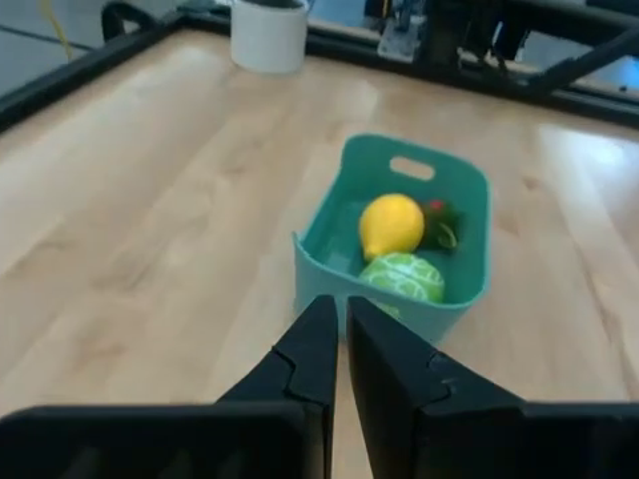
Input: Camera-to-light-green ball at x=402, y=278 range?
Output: 23.8 cm
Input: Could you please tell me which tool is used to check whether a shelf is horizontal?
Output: A spirit level
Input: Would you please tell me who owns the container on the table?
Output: I'm sorry, but the photo can't tell me who owns it.
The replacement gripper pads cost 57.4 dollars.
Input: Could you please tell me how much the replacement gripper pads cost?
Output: The replacement gripper pads cost 57.4 dollars.
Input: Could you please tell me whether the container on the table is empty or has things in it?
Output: The container has a few things in it.
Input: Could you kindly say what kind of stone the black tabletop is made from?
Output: It's not black stone; it looks like light wood.
